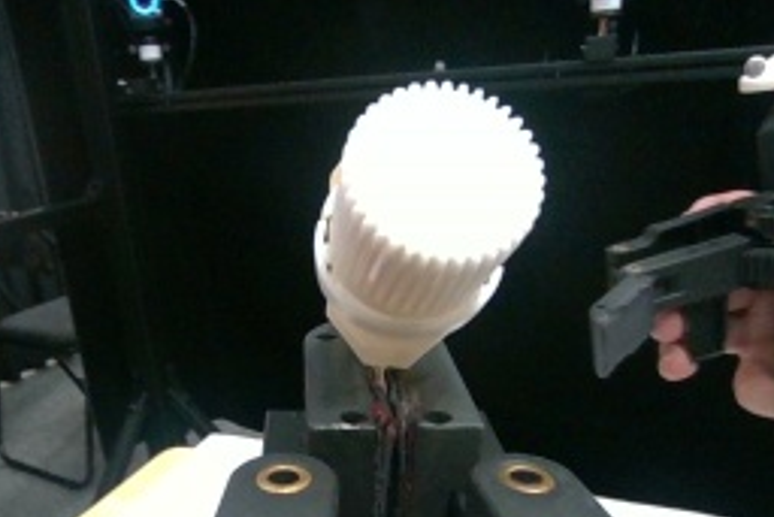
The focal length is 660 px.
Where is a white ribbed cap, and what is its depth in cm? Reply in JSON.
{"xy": [436, 198], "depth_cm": 7.2}
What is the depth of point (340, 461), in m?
0.080
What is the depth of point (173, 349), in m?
1.626
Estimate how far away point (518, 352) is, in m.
1.243
